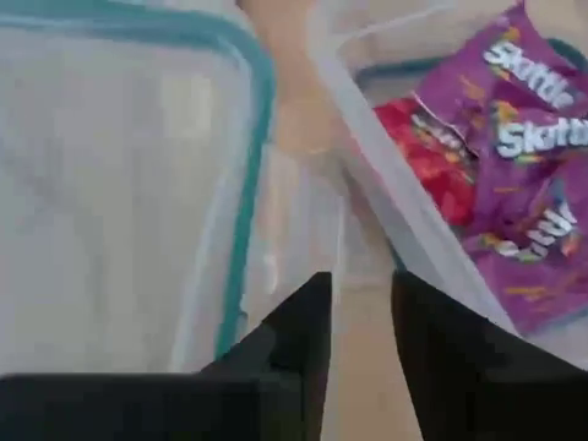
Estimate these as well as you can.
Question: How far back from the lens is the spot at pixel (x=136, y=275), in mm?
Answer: around 187 mm

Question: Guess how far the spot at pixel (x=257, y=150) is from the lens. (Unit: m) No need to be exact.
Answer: around 0.21 m

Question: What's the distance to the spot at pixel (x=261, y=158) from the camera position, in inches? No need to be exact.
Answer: around 8 in

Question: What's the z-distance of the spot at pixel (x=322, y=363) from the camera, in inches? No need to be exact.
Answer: around 3 in

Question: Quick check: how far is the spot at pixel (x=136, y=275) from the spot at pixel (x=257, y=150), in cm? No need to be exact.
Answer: around 9 cm

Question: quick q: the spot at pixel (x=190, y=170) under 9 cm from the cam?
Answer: no

